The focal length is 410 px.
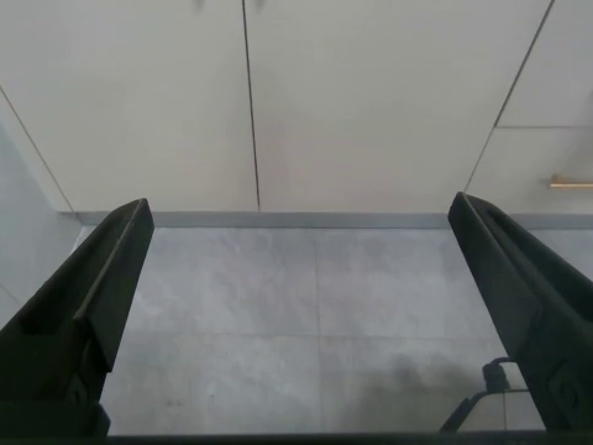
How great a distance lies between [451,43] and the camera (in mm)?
612

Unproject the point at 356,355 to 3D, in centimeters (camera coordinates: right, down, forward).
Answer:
(11.8, 26.1, 79.0)

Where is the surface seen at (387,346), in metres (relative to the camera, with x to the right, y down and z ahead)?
(0.180, 0.247, 0.802)

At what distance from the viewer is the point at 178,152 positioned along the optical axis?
748mm

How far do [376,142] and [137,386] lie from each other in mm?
638

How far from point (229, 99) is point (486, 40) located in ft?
1.325

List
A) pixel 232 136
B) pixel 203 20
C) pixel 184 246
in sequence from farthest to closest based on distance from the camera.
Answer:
pixel 184 246 > pixel 232 136 > pixel 203 20

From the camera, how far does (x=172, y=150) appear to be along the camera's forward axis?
2.436 feet

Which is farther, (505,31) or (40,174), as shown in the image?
(40,174)

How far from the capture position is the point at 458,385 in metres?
0.751

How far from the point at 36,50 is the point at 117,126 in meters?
0.165

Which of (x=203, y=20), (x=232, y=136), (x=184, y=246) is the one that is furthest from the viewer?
(x=184, y=246)

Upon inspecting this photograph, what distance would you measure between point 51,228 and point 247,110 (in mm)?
511

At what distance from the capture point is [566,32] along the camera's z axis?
1.992ft

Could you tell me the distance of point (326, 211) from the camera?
0.890 m

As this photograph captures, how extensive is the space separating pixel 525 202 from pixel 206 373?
75.3cm

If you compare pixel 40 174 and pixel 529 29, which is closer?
pixel 529 29

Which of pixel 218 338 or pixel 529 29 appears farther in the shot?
pixel 218 338

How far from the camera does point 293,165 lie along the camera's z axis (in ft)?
2.575

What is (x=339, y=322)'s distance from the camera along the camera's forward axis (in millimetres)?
839

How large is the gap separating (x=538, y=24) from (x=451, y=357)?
1.922 ft

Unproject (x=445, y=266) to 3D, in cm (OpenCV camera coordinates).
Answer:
(34.0, 10.1, 93.2)

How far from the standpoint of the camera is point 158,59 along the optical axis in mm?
607
